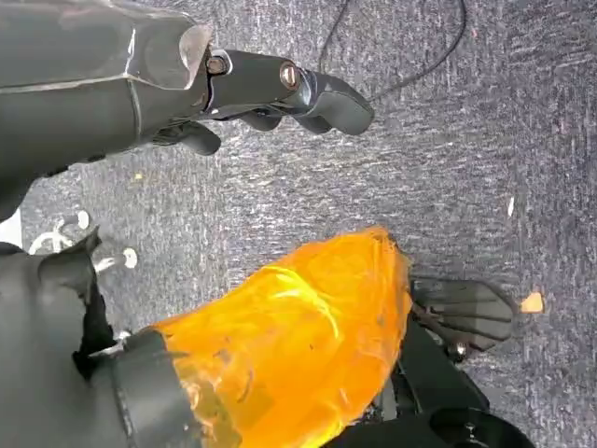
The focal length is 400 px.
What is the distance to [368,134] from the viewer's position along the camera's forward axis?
0.583 meters

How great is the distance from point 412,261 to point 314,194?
6.93 inches

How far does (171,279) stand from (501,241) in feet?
1.882

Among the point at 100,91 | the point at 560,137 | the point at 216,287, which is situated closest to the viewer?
the point at 100,91

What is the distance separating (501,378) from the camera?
1.711 feet

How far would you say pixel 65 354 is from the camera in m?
0.086

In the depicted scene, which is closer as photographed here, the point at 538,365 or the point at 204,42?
the point at 204,42

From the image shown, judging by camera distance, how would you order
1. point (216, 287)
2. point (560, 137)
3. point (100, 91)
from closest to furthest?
point (100, 91), point (560, 137), point (216, 287)

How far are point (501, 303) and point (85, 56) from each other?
527 millimetres

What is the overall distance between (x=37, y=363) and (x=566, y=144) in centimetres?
54.7

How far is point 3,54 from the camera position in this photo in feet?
0.299

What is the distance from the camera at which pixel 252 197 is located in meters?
0.678

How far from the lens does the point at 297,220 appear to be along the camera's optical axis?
2.102ft

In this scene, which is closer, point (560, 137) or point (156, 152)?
point (560, 137)

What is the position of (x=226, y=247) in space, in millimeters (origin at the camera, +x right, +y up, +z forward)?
(-130, -42, 707)

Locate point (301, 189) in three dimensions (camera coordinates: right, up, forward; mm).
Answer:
(4, 54, 635)

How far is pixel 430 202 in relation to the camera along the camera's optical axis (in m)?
0.547

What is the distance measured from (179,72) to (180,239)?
661mm

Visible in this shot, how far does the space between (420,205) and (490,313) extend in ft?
0.526

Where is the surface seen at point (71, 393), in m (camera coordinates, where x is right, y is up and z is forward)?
(-0.051, -0.038, 0.085)

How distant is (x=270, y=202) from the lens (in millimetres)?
661

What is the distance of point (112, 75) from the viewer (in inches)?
4.31

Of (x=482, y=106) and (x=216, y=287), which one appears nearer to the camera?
(x=482, y=106)
